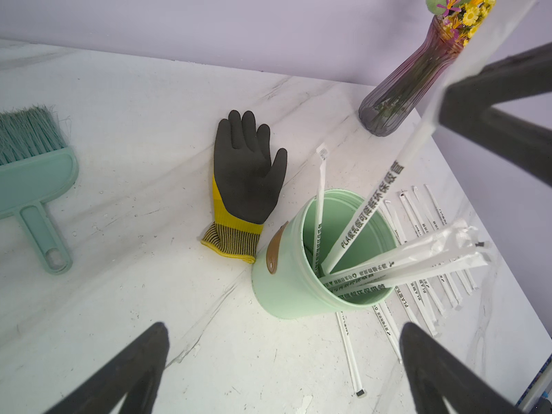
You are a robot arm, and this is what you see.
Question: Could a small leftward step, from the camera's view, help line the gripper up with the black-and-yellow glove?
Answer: Yes.

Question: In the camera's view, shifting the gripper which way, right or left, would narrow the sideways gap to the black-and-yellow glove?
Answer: Left.

